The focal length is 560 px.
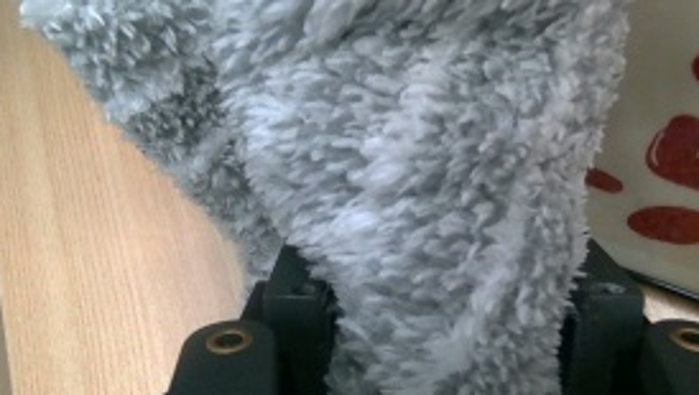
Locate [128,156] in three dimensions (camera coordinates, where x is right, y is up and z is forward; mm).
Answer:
(-74, 14, 193)

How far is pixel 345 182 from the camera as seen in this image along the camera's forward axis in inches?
3.07

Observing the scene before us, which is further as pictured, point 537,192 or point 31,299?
point 31,299

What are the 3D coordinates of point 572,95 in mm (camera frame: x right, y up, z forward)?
(30, 14, 73)

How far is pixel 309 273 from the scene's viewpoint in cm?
8.1

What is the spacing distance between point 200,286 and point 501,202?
0.382 feet

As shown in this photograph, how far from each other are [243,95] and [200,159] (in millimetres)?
18

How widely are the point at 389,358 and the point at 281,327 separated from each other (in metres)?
0.015

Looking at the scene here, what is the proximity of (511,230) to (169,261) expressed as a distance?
5.00 inches

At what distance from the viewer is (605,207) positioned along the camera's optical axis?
113 mm

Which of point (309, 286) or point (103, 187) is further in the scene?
point (103, 187)

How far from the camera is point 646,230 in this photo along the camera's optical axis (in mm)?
110

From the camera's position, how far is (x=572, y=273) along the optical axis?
77mm

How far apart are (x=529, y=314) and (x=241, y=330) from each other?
3.9 cm

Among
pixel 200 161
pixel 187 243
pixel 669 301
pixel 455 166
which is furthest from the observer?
pixel 187 243

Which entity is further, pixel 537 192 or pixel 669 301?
pixel 669 301

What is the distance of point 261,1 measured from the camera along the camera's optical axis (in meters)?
0.081

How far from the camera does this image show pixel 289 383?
77 millimetres

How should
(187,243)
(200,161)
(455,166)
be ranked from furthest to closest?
(187,243), (200,161), (455,166)

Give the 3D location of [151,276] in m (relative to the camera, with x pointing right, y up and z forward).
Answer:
(-0.061, -0.025, 0.174)

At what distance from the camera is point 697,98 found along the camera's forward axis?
0.082 metres

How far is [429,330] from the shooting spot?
7.4 centimetres
